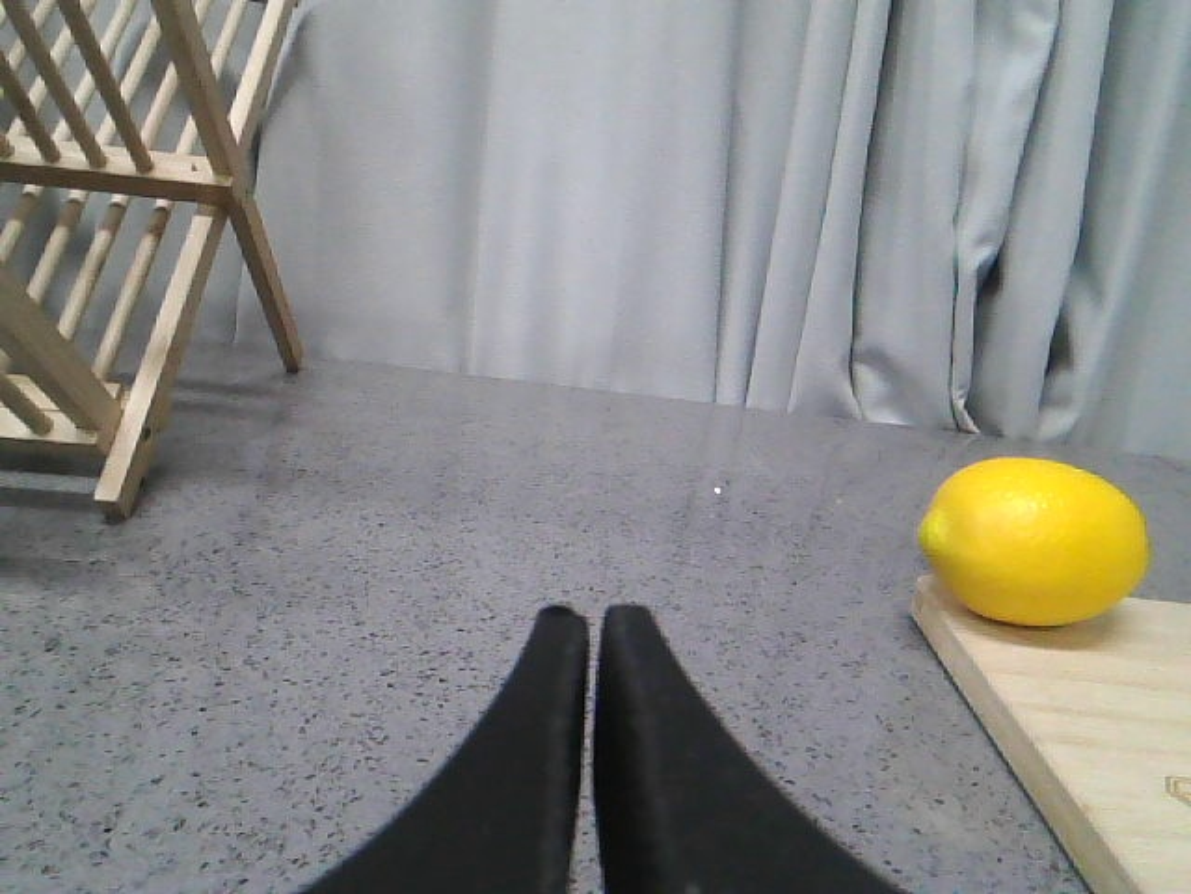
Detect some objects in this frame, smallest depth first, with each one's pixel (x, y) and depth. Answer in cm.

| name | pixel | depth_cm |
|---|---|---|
| wooden cutting board | [1093, 719] | 30.1 |
| yellow lemon | [1018, 541] | 33.1 |
| gray curtain | [972, 215] | 65.3 |

